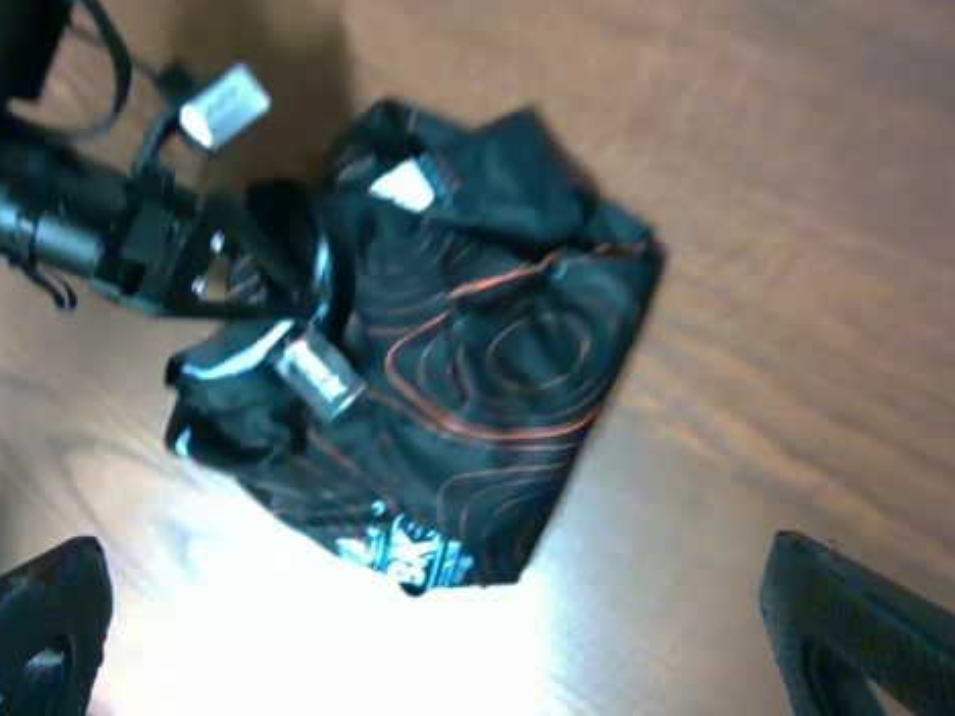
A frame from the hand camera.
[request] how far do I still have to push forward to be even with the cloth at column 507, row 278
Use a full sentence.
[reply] The fingertips would come level with the cloth at column 507, row 278 after a forward move of 25.4 cm.
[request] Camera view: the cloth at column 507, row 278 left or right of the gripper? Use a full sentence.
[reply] In the photo, the cloth at column 507, row 278 is found to the right of the gripper.
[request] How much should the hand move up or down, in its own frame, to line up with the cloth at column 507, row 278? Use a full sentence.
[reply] The TCP, moving up or down in the gripper's frame to center on the cloth at column 507, row 278, needs to go 3.9 cm down.
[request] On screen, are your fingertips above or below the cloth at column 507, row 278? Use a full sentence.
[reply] In the image, the fingertips are below the cloth at column 507, row 278.
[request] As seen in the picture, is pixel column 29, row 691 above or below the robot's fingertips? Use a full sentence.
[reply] Pixel column 29, row 691 appears below the robot's fingertips in the picture.
